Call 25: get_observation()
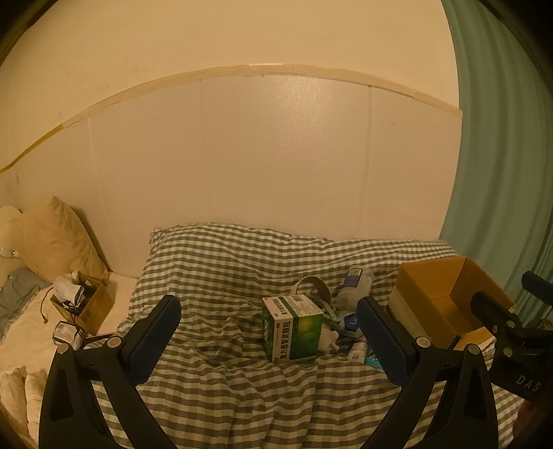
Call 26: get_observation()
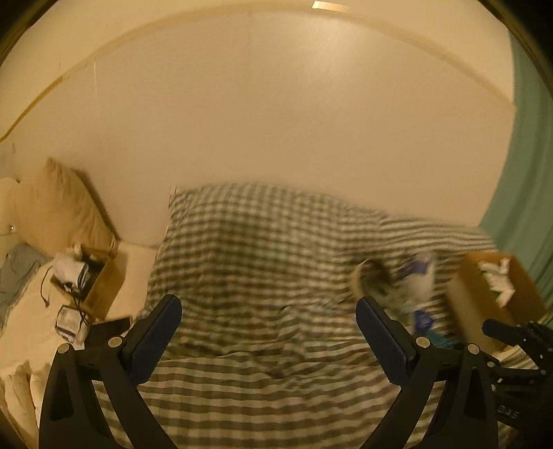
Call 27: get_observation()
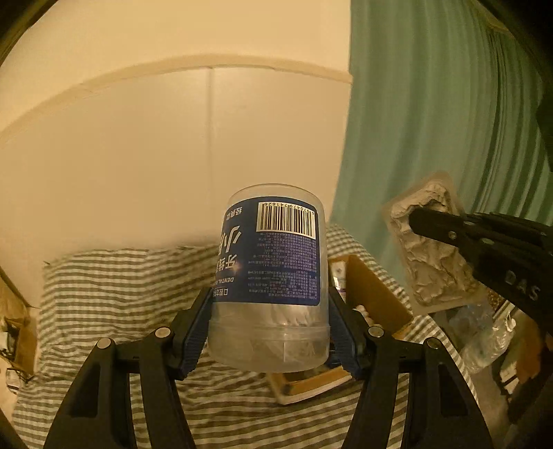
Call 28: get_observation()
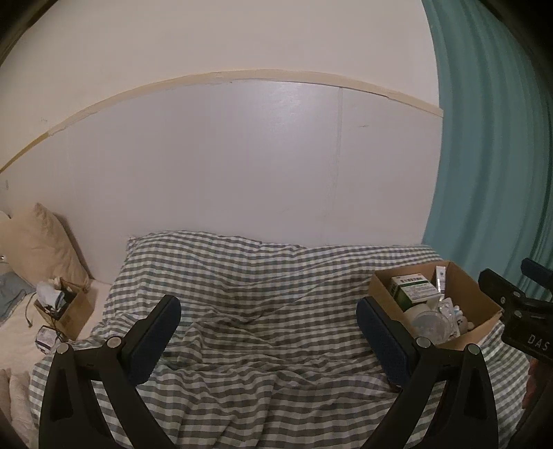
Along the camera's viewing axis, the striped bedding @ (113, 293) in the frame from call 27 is 357 millimeters out.
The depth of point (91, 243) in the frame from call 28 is 533 millimeters.
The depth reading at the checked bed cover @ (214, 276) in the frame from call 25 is 425 millimeters.
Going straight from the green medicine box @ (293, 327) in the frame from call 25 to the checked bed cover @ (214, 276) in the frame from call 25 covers 213 millimeters.
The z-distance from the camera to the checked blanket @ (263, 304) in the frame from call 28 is 404 millimeters.
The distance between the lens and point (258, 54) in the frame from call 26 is 270 millimeters.
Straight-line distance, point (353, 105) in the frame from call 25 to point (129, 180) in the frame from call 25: 599 millimeters.
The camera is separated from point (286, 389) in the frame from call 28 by 210 millimeters.
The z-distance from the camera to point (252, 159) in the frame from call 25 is 458 millimeters.
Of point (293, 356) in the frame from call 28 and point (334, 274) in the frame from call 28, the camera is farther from point (334, 274) in the frame from call 28.
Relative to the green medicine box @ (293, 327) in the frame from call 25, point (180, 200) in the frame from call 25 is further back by 232 millimeters.
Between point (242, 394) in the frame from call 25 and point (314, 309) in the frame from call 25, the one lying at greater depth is point (314, 309) in the frame from call 25.
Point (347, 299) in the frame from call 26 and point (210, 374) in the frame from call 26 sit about 245 millimeters from each other.
